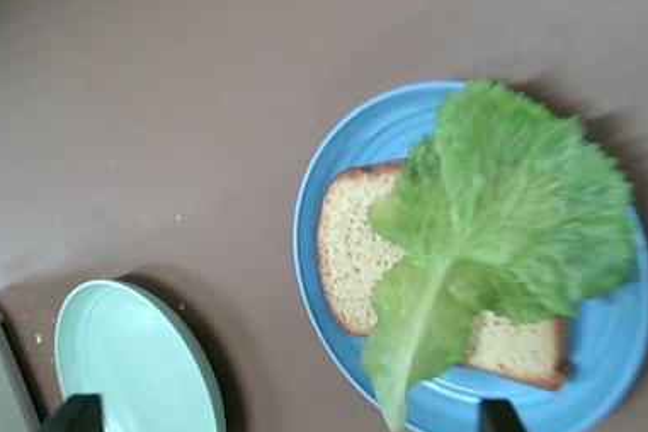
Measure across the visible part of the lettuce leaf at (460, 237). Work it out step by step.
True span ≈ 13.2 cm
Edge pixels: (373, 296), (597, 147)
Span in the image = √((597 - 373)² + (296 - 147)²) = 269 px
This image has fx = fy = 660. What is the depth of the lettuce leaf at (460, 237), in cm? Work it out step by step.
Depth = focal length · true span / span in the image = 660 · 13.2 / 269 = 32.4 cm
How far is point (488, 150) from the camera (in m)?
0.297
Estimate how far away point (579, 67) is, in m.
0.310
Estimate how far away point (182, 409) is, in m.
0.515
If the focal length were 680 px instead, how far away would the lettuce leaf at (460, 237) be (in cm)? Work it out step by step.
Depth = focal length · true span / span in the image = 680 · 13.2 / 269 = 33.4 cm
